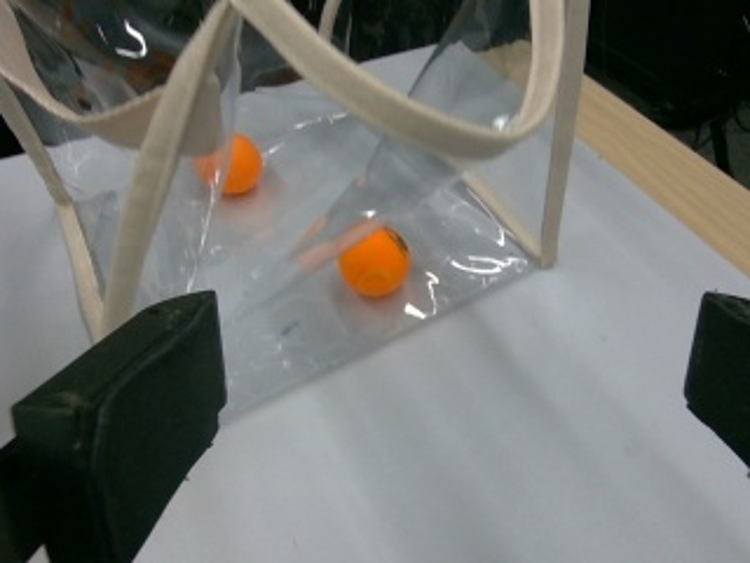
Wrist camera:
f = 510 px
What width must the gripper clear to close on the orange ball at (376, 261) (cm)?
3.7

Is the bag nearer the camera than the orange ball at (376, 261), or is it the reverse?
orange ball

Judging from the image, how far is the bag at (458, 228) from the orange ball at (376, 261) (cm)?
8.3

